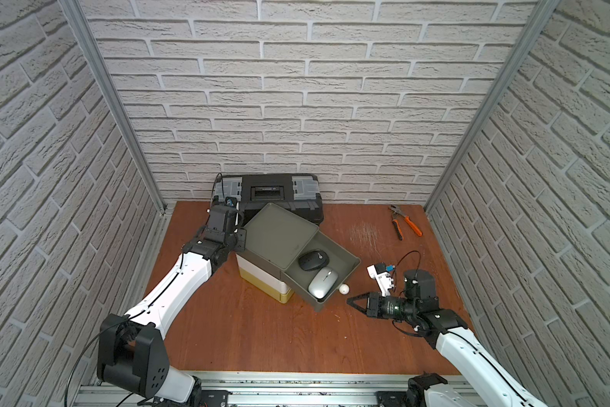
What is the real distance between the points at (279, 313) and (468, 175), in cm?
83.8
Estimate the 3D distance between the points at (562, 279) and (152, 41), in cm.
122.0
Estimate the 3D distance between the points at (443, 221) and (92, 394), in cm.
136.7
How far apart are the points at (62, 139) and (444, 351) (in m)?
0.995
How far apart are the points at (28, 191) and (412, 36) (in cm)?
102.2
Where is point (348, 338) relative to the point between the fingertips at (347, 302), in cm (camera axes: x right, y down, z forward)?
2.5, 13.6, 8.9
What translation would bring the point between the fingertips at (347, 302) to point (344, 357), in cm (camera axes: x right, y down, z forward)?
0.3, 17.9, 5.4
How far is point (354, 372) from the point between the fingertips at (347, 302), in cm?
21.6
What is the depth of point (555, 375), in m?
0.688
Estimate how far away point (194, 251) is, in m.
0.583
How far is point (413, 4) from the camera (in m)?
0.714
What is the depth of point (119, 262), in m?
0.959
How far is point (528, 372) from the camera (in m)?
0.769
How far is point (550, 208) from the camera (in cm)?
69.6
